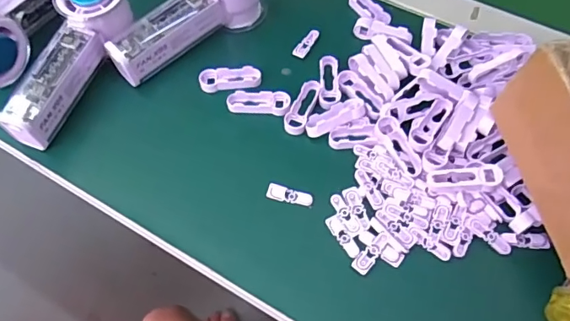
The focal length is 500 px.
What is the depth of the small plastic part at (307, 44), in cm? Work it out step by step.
Opposite edges: (317, 30), (296, 56)
Real size: about 3.1 cm
Size in the image = sqrt((317 - 296)^2 + (56 - 30)^2) = 33 px
Distance from the camera = focal length * real size / size in the image = 500 * 3.1 / 33 = 47.0 cm
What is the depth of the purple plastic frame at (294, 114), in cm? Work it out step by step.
Opposite edges: (312, 80), (289, 134)
Real size: about 4.8 cm
Size in the image = sqrt((312 - 289)^2 + (134 - 80)^2) = 59 px
Distance from the camera = focal length * real size / size in the image = 500 * 4.8 / 59 = 40.7 cm
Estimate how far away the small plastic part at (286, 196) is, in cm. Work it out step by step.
Opposite edges: (267, 189), (312, 203)
Real size: about 3.5 cm
Size in the image = sqrt((312 - 267)^2 + (203 - 189)^2) = 47 px
Distance from the camera = focal length * real size / size in the image = 500 * 3.5 / 47 = 37.2 cm
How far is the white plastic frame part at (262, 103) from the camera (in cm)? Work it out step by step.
Opposite edges: (226, 102), (290, 104)
Real size: about 5.4 cm
Size in the image = sqrt((290 - 226)^2 + (104 - 102)^2) = 64 px
Distance from the camera = focal length * real size / size in the image = 500 * 5.4 / 64 = 42.2 cm
